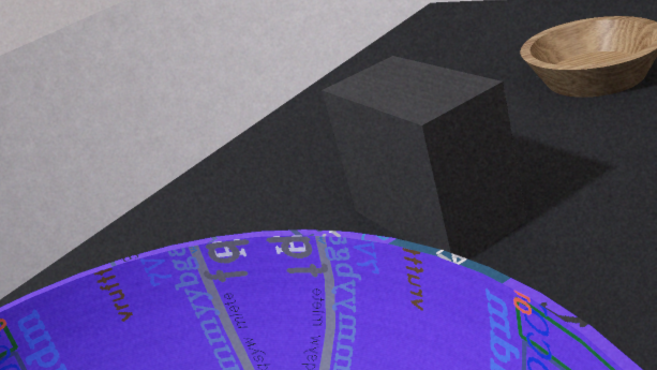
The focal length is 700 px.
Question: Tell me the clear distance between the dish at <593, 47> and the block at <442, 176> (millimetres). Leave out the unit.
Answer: 78

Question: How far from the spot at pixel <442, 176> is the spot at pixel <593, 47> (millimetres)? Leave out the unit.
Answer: 180

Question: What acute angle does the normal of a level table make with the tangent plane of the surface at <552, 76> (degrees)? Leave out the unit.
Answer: 29

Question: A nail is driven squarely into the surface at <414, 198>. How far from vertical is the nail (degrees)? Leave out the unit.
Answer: 90

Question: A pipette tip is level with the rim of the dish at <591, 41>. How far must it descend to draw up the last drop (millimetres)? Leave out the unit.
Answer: 14

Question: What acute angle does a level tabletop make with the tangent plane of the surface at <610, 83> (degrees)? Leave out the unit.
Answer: 61

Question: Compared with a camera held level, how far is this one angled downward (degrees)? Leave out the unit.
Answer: 28

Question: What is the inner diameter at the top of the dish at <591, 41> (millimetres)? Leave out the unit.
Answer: 58

